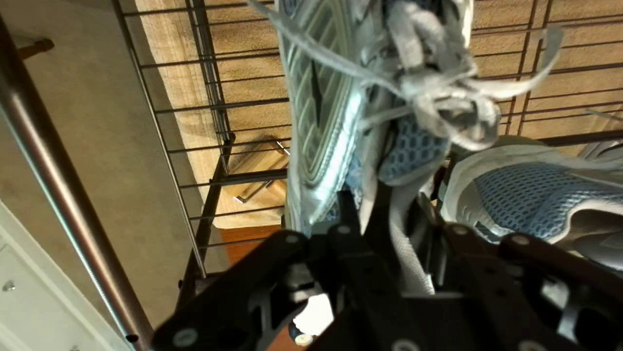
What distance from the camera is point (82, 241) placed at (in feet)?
0.551

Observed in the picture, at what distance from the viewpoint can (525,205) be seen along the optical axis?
0.214 m

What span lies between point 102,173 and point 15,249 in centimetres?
50.3

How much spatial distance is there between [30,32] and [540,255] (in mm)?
1526

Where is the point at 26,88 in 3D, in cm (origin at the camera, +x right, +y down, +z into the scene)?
(-11.3, -3.5, 14.0)

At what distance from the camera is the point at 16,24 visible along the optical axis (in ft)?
3.768

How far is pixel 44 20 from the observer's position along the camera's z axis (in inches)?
45.19

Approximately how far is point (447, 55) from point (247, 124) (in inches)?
18.10

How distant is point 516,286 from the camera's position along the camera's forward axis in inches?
3.58

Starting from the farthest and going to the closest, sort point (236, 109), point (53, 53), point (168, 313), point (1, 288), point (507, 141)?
1. point (168, 313)
2. point (1, 288)
3. point (53, 53)
4. point (236, 109)
5. point (507, 141)

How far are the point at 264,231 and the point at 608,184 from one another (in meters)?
0.550

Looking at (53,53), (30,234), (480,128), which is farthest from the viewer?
(30,234)

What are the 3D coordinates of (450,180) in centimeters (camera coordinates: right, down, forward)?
(10.2, 0.3, 26.6)

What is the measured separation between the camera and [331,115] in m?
0.165

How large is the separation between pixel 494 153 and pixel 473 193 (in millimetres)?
38

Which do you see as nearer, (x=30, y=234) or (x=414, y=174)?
(x=414, y=174)

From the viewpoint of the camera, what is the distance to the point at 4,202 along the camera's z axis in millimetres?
1483

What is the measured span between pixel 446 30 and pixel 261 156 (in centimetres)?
46.4

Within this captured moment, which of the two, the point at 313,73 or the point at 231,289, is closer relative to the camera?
the point at 231,289

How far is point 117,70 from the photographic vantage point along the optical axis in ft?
4.065

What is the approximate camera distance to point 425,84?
0.432 feet

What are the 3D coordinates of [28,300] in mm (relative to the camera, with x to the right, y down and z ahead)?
(-1180, 509, 1480)

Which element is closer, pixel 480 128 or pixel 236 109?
pixel 480 128
